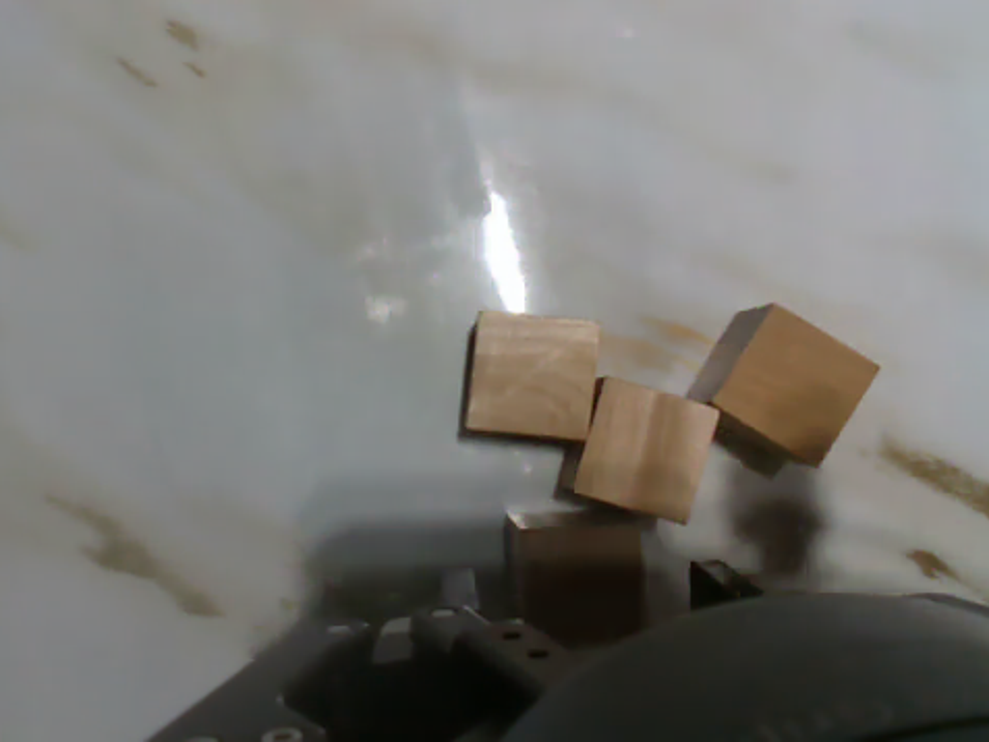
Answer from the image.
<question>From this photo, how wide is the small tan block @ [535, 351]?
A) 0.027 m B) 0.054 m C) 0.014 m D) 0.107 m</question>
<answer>A)</answer>
